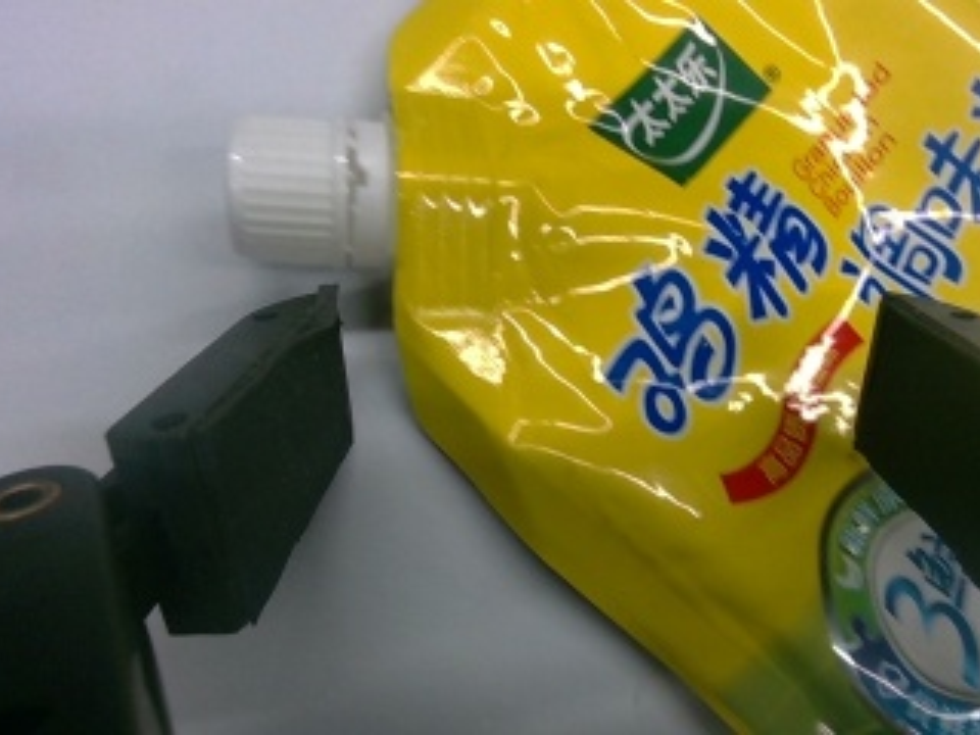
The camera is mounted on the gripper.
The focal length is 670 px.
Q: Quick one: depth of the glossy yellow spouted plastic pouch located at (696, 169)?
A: Roughly 11.1 centimetres.
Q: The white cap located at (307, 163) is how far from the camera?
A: It's about 9.3 centimetres away.
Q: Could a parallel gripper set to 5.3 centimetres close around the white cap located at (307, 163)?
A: Yes.
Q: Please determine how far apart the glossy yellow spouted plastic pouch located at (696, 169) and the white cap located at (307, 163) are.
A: Close to 6.1 centimetres.
